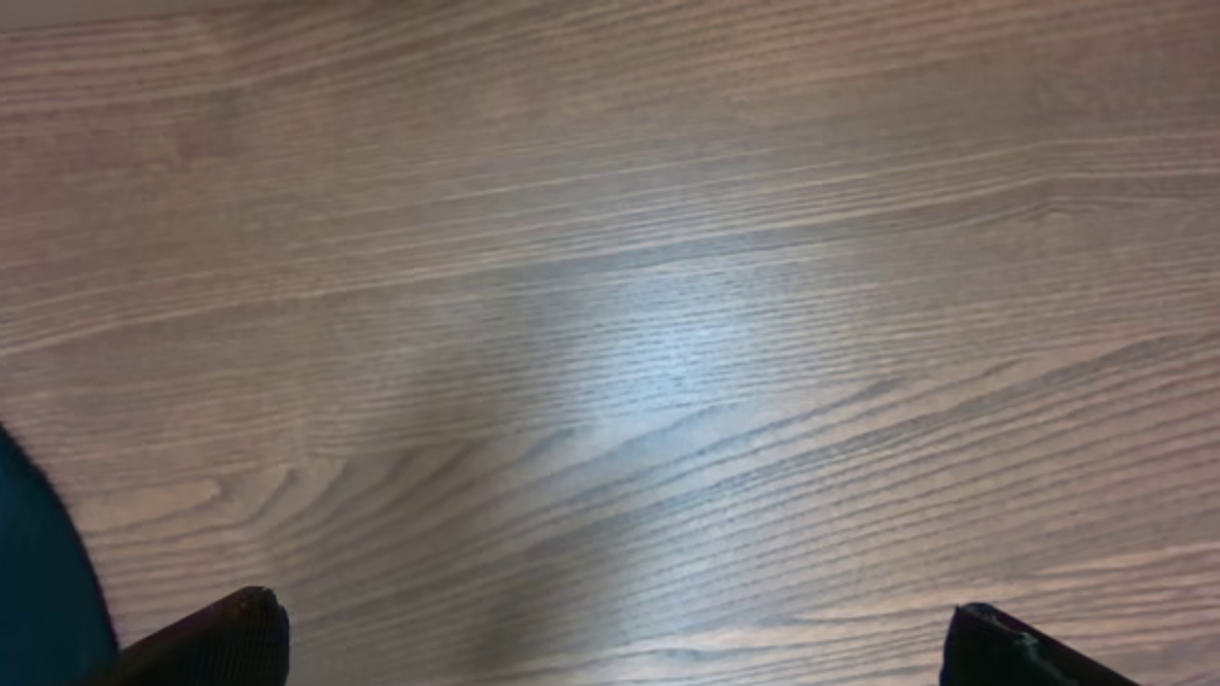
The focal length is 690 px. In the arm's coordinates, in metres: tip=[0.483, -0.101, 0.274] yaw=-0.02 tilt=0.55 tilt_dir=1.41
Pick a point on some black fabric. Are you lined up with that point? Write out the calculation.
Black fabric: at (26, 627)
Where the gripper would land: (574, 494)
Offset right in the image: about -0.274 m
Offset up in the image: about -0.068 m
Image right, in the arm's axes = (cos(yaw), sin(yaw)) = (cos(-0.02), sin(-0.02)) = (1.000, -0.020)
Image up, in the arm's axes = (-sin(yaw), cos(yaw)) = (0.020, 1.000)
Move = offset right * image right + offset up * image up = -0.274 * (1.000, -0.020) + (-0.068) * (0.020, 1.000) = (-0.275, -0.063) m
New position = tip + move = (0.483, -0.101) + (-0.275, -0.063) = (0.208, -0.164) m
Distance to move = sqrt((-0.275)^2 + (-0.063)^2) = 0.282 m
Lined up (within 0.02 m)? 0.282 >= 0.02, so no
